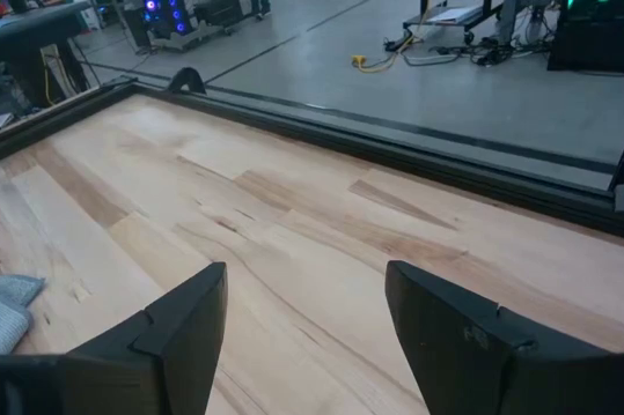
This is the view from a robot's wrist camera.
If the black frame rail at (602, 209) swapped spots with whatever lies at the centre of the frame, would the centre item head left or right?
right

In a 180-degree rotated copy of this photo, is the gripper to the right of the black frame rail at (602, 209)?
yes

